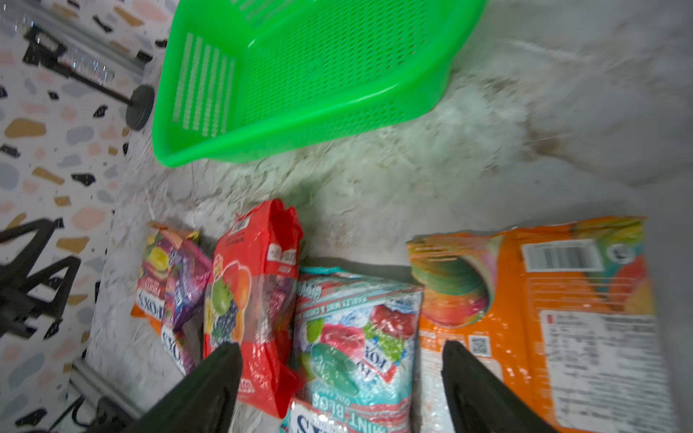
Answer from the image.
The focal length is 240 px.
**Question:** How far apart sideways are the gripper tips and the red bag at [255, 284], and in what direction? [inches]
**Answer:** Roughly 3.0 in left.

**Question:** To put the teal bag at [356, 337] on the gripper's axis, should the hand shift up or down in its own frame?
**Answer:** Go down.

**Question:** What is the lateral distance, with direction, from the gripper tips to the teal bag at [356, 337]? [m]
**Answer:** About 0.011 m right.

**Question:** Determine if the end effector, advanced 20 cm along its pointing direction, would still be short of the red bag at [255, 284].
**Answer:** Nope

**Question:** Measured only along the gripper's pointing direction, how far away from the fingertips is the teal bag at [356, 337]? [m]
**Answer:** 0.071 m forward.

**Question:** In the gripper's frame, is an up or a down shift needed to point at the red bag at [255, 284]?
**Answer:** The gripper should go down.

